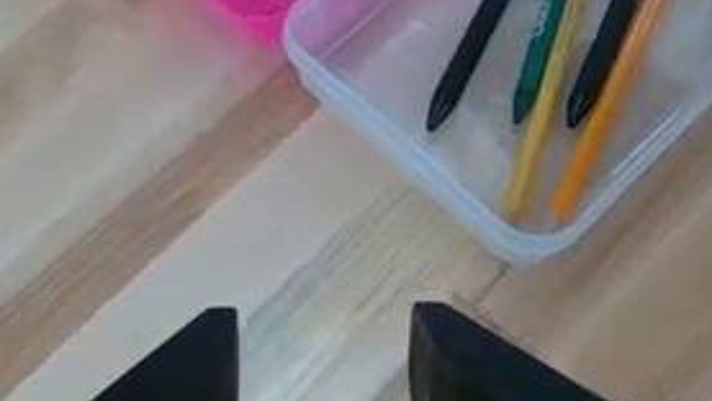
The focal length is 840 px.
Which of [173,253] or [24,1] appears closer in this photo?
[173,253]

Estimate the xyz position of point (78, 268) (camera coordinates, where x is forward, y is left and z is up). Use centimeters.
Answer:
(31.5, 10.9, -2.7)

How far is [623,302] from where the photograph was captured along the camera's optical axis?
300 mm

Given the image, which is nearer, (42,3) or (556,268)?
(556,268)

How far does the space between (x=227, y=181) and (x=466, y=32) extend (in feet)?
0.368

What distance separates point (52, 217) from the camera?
12.76 inches

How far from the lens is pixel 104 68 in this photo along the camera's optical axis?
1.161ft

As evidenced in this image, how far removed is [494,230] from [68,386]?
0.162 meters

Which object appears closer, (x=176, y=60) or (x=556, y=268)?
(x=556, y=268)

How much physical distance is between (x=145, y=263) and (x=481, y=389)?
0.821 ft

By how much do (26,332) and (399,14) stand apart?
0.197 m

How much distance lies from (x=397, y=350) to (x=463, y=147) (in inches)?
3.26

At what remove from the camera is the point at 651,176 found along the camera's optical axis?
0.320 metres

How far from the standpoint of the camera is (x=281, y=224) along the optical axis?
12.52 inches

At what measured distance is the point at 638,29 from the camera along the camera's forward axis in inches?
13.29

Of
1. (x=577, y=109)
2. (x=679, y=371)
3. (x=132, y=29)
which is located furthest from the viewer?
(x=132, y=29)

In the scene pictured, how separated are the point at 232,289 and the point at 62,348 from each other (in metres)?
0.068

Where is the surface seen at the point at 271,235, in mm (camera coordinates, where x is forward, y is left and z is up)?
(317, 33, -13)

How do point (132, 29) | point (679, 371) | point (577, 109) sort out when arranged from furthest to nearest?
point (132, 29) > point (577, 109) > point (679, 371)

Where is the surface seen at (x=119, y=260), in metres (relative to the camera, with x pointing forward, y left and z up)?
(0.315, 0.092, -0.023)

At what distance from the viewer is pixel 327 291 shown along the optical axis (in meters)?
0.306

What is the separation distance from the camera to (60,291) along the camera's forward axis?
0.311 meters

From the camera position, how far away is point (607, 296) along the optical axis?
0.301 meters
